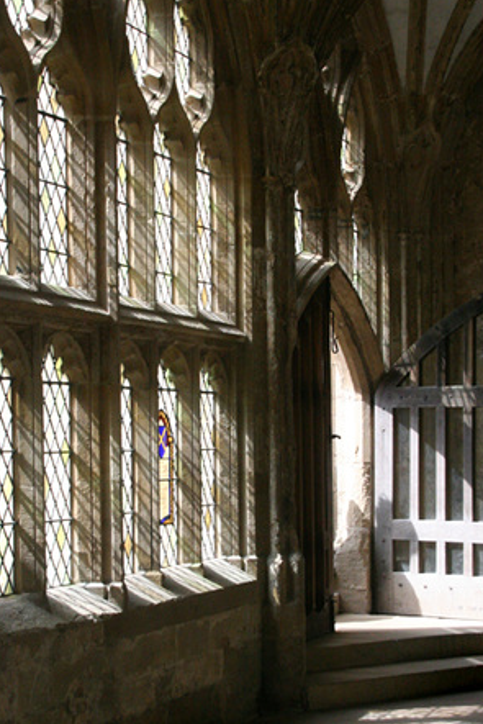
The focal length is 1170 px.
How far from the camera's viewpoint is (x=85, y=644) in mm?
6079

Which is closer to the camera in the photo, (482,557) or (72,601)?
(72,601)

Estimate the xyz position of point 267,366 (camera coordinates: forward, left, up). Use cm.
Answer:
(841, -19, -3)

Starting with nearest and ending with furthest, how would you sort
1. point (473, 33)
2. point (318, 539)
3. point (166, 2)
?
point (166, 2) < point (318, 539) < point (473, 33)

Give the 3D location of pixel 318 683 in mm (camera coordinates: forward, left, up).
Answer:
(8446, -565, -2355)

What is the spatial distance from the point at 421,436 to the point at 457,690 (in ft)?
9.91

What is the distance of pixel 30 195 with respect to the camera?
6.08m

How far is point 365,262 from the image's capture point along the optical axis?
1166 centimetres

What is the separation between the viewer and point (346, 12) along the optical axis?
873 cm

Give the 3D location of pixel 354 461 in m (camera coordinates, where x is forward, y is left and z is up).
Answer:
(11.36, -1.10, -0.97)

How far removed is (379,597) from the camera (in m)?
11.1

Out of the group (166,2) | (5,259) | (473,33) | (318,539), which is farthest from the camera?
(473,33)

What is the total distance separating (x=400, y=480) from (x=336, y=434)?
0.98m

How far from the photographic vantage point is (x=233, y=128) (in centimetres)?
838

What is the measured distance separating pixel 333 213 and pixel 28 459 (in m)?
5.16

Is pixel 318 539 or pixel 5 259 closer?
pixel 5 259

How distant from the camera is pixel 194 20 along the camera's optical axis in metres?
8.11

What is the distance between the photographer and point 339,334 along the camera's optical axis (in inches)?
443

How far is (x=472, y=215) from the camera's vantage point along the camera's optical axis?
13.2m

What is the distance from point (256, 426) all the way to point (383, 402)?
127 inches

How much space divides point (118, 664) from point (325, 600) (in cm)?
363

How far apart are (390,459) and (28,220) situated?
5.95m

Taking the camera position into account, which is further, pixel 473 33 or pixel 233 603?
pixel 473 33
